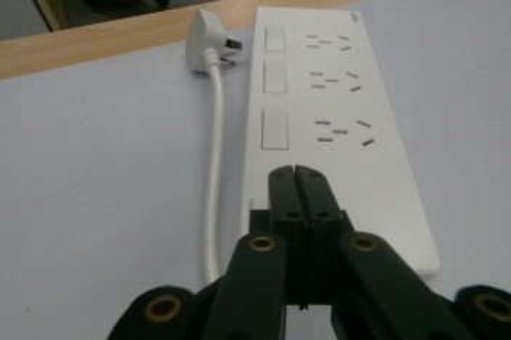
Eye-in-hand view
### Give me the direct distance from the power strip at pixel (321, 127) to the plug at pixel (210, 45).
0.103 m.

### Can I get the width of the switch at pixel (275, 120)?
0.014 m.

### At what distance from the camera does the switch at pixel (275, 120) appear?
0.176 m.

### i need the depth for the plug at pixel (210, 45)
0.218 m.

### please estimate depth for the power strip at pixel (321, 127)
0.174 m.

